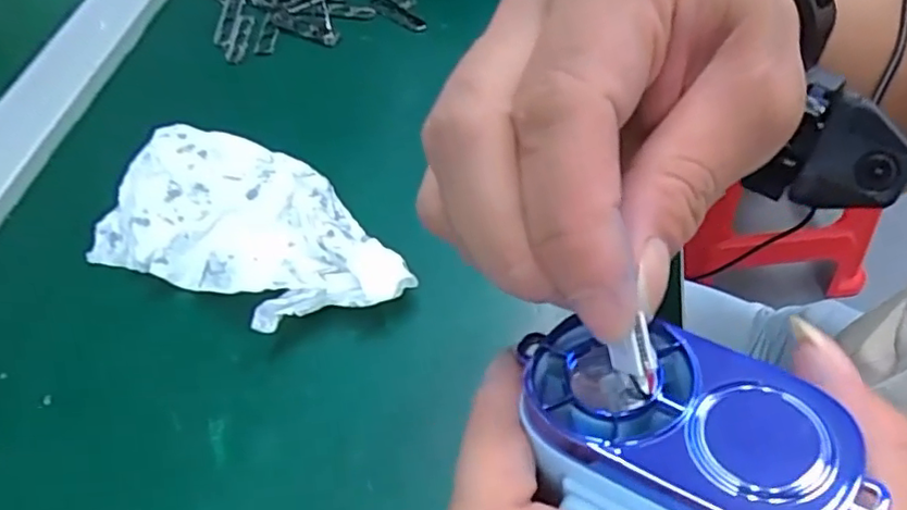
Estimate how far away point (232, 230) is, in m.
0.256
